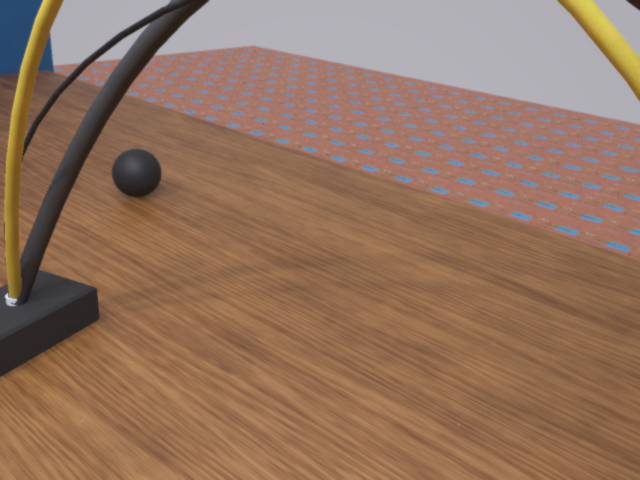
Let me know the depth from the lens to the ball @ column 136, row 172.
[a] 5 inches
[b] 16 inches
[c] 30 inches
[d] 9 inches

[c] 30 inches

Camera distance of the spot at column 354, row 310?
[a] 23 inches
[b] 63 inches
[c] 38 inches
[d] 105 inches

[a] 23 inches

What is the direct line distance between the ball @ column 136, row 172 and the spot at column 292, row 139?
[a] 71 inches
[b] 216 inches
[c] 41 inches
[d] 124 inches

[d] 124 inches

